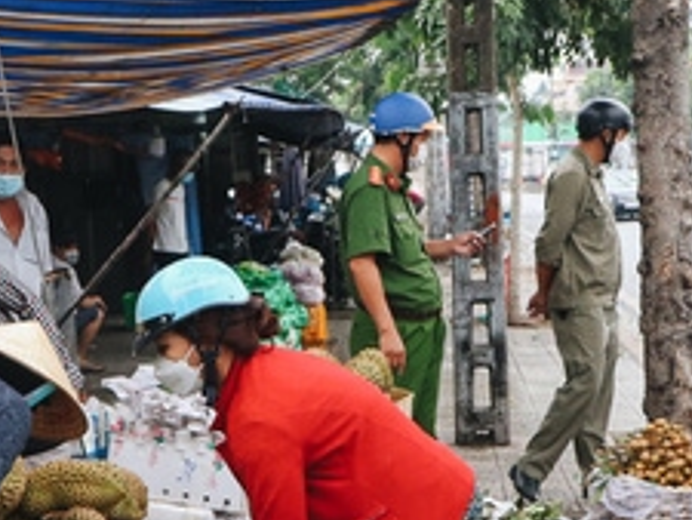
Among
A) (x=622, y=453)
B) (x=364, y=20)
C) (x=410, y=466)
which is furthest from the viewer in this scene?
(x=364, y=20)

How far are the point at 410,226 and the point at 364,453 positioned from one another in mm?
3596

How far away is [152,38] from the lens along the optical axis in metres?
6.85

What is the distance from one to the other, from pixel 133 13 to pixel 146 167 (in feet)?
28.2

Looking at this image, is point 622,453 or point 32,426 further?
point 622,453

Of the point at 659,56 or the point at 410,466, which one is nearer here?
the point at 410,466

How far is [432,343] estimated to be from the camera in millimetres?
7087

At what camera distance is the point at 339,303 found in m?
18.4

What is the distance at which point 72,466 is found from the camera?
4591 millimetres

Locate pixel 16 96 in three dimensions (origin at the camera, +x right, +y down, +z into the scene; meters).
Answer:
(-1.98, -0.98, 8.34)

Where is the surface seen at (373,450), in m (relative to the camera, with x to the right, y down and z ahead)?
(0.07, 0.48, 3.44)

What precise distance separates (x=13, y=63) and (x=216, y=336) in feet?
14.3

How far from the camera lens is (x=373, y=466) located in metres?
3.44

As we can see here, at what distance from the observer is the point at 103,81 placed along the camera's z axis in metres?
7.85

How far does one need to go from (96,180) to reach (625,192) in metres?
30.5

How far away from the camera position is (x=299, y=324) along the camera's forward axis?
10480 millimetres

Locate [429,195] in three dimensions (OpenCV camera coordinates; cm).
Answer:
(133, -103, 2208)

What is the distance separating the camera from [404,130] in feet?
21.3

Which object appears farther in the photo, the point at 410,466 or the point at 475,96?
the point at 475,96

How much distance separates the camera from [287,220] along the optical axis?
64.1ft

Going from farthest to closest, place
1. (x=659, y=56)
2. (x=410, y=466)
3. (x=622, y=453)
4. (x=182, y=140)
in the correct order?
(x=182, y=140) → (x=659, y=56) → (x=622, y=453) → (x=410, y=466)

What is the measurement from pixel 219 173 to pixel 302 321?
9080 millimetres

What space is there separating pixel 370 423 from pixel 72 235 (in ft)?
41.6
